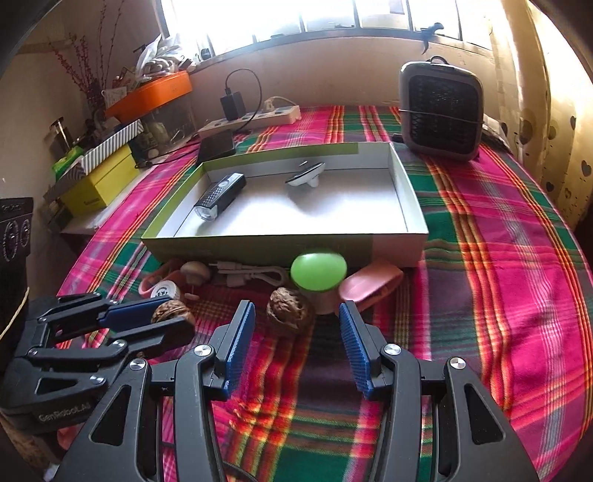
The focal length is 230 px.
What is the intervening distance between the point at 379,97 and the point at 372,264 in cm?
54.7

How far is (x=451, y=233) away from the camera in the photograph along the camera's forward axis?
0.17 metres

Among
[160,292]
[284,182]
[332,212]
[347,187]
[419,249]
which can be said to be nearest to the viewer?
[419,249]

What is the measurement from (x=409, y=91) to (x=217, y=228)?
0.29 m

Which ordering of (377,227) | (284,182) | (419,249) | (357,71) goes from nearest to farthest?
(419,249) < (377,227) < (284,182) < (357,71)

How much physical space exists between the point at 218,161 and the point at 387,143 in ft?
0.69

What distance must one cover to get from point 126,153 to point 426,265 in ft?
2.08

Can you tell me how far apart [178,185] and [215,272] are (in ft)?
0.77

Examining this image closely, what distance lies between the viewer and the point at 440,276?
0.14m

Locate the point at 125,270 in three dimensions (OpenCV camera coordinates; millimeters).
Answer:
(-204, 26, 219)

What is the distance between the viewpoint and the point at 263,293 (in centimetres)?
16.6

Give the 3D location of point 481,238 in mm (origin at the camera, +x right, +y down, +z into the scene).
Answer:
(169, -10, 155)

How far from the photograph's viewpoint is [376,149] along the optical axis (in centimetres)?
23.0

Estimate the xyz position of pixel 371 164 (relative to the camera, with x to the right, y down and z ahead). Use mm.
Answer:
(90, -100, 245)

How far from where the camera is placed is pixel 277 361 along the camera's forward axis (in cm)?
12.8

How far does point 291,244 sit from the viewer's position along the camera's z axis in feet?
0.51

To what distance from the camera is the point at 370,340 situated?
83 millimetres

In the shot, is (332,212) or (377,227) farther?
(332,212)

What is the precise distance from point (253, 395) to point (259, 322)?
5.1 centimetres

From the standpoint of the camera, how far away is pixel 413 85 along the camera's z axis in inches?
7.88

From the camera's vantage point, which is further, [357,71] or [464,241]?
[357,71]

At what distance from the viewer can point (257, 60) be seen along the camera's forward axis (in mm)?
464

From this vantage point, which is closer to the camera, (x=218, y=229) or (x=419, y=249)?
(x=419, y=249)
